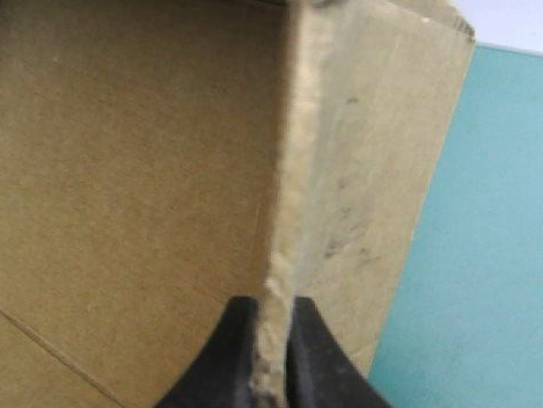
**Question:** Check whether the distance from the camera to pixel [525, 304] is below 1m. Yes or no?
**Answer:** Yes

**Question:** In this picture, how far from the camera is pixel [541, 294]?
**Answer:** Approximately 0.442m

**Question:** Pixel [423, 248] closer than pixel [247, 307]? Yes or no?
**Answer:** No

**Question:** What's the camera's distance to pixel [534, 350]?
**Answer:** Approximately 0.427m

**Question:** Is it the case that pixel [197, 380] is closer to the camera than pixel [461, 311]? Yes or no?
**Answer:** Yes

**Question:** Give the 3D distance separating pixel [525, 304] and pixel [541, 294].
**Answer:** Approximately 0.014m

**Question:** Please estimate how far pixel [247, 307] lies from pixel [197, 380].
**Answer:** Approximately 0.027m

